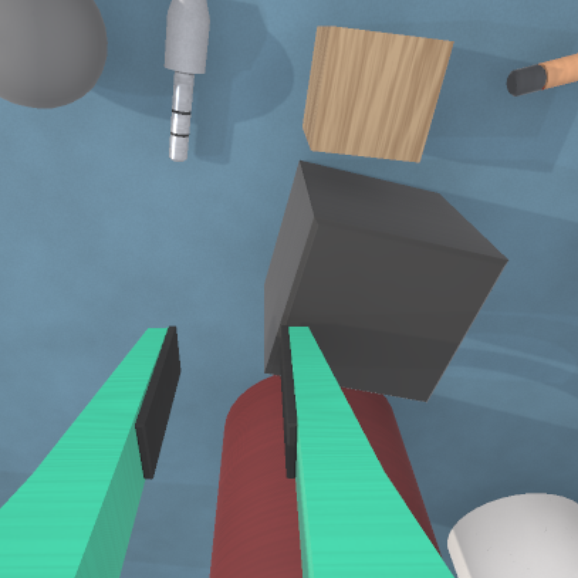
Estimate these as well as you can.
Measured in 3D, the distance from the block at (372,93) to the mug at (551,574) is 25.6 cm.
For the mug at (551,574) versus the plug at (185,60), closer to the camera is the plug.
The estimated distance from the ball at (26,29) to the plug at (185,60) is 4.3 cm.
From the viewpoint of this photo, the ball at (26,29) is 9.4 cm away.
